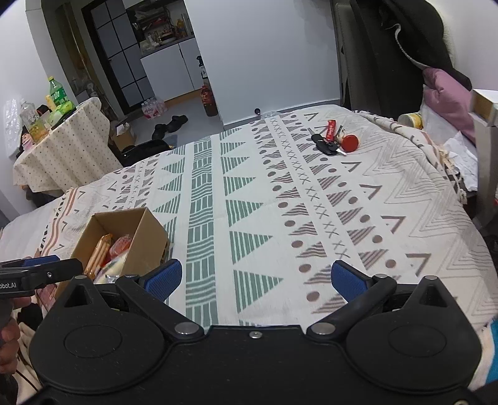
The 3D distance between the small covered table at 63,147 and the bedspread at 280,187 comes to 949 millimeters.
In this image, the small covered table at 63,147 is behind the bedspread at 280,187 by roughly 259 millimeters.
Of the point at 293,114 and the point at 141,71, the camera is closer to the point at 293,114.
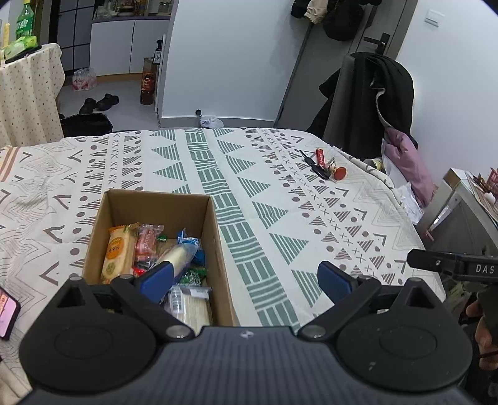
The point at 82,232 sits 329 millimeters from the camera.
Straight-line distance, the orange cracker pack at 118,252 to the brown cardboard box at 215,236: 122 millimeters.
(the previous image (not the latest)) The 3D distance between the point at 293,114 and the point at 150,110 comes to 2315 millimeters.
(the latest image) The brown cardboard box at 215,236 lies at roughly 277 millimeters from the camera.
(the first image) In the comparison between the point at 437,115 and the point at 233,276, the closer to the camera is the point at 233,276.
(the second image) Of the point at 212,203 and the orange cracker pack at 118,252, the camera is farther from the point at 212,203.
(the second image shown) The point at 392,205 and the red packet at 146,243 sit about 611 millimeters from each other.
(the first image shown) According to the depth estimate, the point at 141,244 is 340 millimeters from the camera.
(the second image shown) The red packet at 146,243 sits 291 millimeters from the camera.
